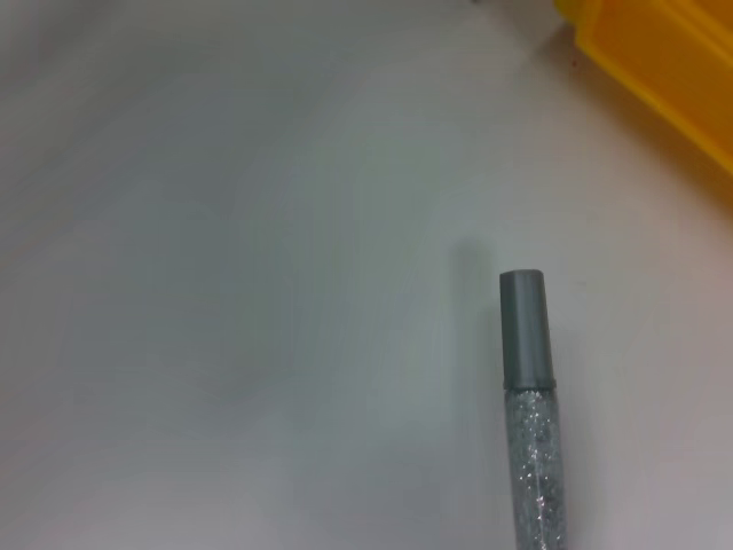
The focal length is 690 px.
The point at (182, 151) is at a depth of 23.2 cm.
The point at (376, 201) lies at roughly 22.7 cm from the camera.
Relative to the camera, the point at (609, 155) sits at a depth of 23.0 cm.
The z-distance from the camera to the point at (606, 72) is 23.7 cm.
